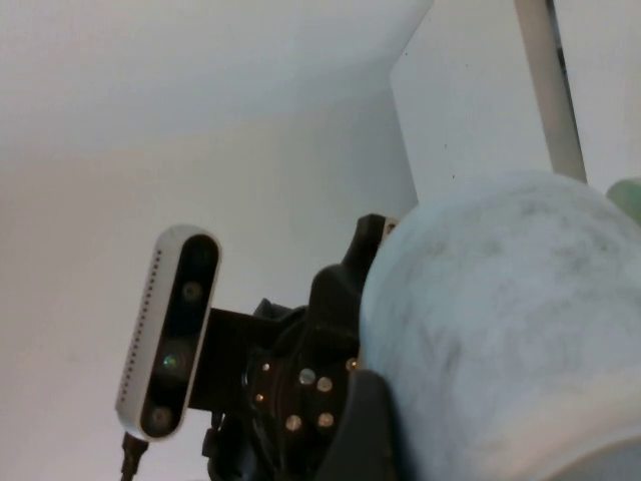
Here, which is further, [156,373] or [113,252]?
[113,252]

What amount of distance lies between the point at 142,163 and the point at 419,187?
1.833 ft

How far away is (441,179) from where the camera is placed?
1106 millimetres

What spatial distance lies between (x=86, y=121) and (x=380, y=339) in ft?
3.23

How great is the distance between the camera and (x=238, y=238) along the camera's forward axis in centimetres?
127.6

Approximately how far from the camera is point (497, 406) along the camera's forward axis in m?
0.10

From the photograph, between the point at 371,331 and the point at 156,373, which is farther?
the point at 156,373

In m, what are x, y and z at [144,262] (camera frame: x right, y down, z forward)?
(-0.346, 0.017, 1.213)

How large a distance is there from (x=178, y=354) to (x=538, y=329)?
189 millimetres

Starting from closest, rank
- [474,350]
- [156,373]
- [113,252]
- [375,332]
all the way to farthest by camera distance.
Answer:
[474,350]
[375,332]
[156,373]
[113,252]

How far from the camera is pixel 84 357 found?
1.18m

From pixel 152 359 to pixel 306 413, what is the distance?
6.9 cm

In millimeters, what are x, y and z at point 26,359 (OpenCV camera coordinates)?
(-548, 199, 1151)

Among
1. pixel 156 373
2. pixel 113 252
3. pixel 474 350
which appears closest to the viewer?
pixel 474 350

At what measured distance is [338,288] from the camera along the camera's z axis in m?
0.25

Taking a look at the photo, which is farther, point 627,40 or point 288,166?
point 288,166

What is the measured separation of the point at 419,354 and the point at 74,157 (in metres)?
1.20

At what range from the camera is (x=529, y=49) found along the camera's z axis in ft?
2.25

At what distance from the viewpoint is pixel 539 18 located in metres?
0.68

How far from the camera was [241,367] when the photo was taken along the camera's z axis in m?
0.26

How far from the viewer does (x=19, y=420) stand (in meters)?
1.15

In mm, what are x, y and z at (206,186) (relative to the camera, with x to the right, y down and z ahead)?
(-229, -137, 1246)

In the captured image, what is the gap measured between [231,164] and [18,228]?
420 millimetres
